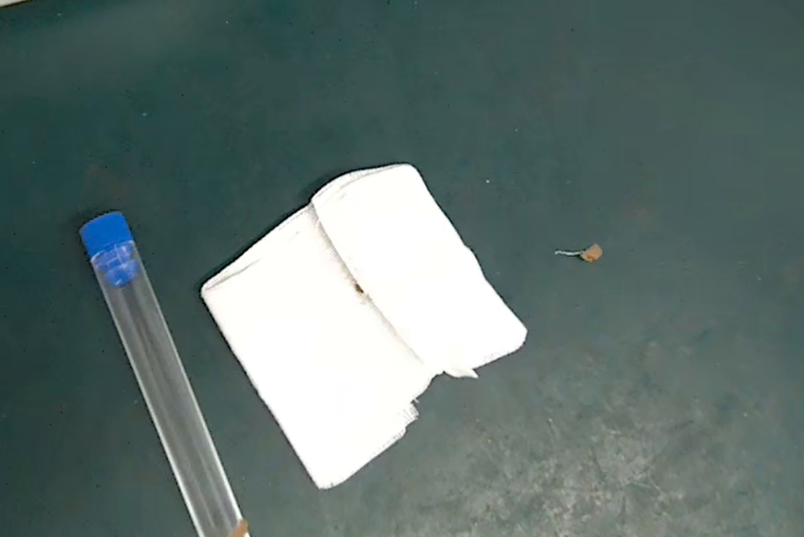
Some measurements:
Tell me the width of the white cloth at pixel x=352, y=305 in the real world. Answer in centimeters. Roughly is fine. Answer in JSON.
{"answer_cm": 9}
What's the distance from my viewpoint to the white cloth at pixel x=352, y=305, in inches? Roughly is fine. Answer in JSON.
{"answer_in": 10}
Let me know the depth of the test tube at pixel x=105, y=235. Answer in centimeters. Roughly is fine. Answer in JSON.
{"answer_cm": 25}
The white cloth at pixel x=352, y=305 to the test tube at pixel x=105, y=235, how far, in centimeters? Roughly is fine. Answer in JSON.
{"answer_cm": 9}
